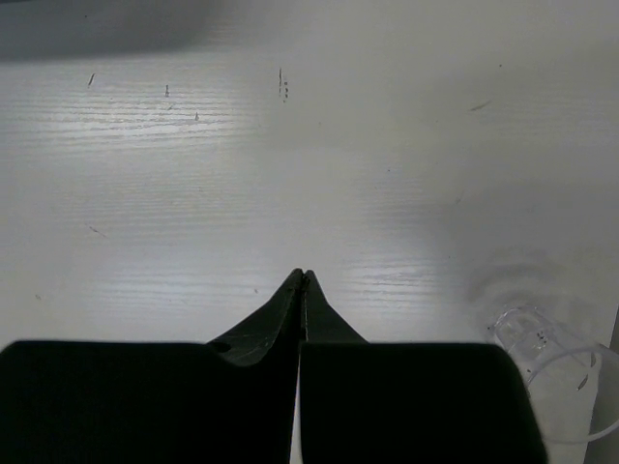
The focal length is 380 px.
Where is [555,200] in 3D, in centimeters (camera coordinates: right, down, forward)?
(15.5, -1.9, 24.6)

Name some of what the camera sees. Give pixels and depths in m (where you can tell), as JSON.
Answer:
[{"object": "table", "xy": [302, 213], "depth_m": 0.252}, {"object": "clear plastic cup", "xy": [542, 353]}]

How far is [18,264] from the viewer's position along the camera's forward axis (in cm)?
26.6

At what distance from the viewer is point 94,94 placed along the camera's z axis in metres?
0.233

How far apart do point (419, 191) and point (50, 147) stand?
9.45 inches

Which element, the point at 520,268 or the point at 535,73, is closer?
the point at 535,73

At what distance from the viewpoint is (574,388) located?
0.941 feet

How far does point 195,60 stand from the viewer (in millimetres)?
227

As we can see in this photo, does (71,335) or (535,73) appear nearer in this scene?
(535,73)

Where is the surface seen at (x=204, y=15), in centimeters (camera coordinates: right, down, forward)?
(-6.7, -12.5, 22.0)

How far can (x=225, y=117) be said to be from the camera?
0.773 feet

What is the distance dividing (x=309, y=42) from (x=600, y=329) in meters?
0.283

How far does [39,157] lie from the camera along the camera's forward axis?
0.244 m

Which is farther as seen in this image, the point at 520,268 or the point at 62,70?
the point at 520,268

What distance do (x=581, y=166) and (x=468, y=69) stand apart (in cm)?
9.7

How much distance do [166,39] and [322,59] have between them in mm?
93

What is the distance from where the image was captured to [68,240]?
26.0 cm

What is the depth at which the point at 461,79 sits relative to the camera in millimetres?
227
